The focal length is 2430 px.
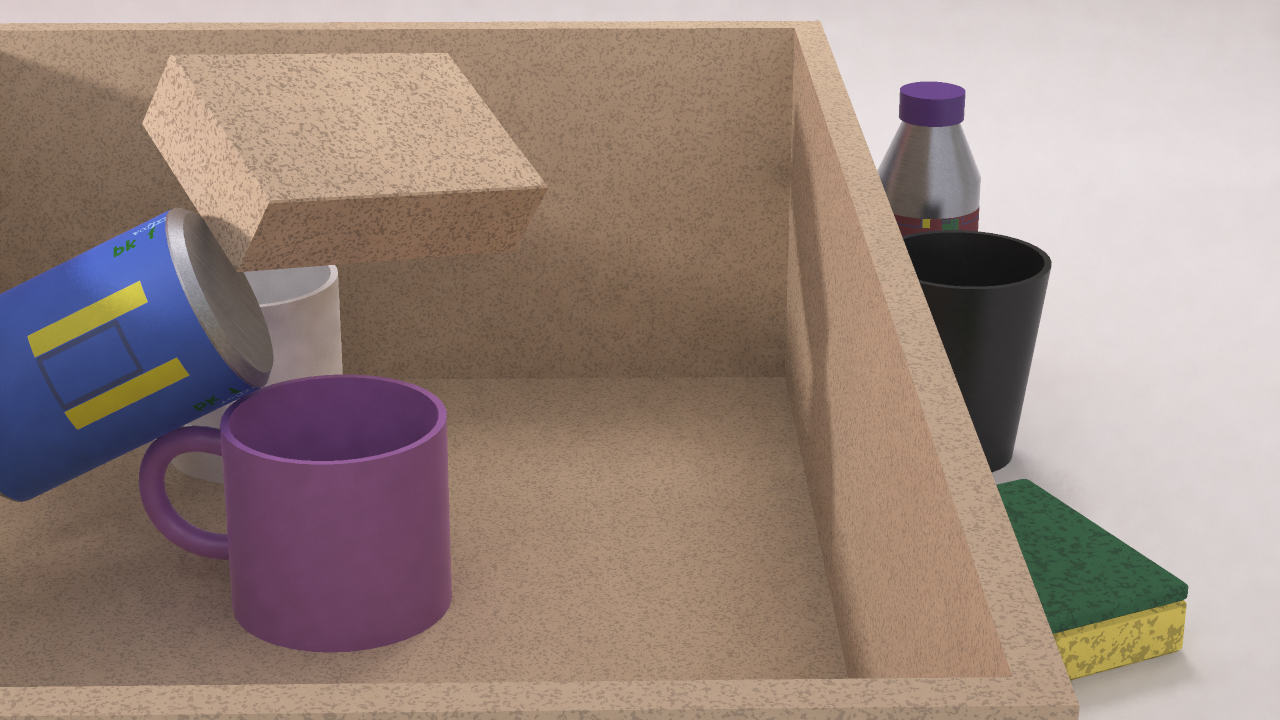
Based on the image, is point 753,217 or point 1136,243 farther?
point 1136,243

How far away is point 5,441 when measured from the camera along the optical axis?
0.882 m

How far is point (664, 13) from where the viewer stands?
1787 millimetres

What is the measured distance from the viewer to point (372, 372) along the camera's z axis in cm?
113.1

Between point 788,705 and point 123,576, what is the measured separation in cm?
47.8

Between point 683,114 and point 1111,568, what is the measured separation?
1.005ft

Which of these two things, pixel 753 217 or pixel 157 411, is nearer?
pixel 157 411

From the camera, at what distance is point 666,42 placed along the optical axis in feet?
3.527

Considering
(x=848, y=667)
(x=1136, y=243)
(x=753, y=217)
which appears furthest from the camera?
(x=1136, y=243)

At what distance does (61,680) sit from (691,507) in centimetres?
27.1

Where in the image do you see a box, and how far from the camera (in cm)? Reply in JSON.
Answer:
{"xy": [341, 158], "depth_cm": 92.3}

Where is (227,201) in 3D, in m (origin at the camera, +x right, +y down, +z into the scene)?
(-0.153, -0.059, 0.904)

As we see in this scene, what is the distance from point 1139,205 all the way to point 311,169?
62.3cm

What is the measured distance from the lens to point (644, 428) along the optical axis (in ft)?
3.548

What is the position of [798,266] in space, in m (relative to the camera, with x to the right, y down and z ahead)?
(0.069, -0.041, 1.062)

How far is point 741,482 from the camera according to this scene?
1029 mm

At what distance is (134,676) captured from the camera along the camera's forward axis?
2.872 feet

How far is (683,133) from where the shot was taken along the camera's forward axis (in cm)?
109.1
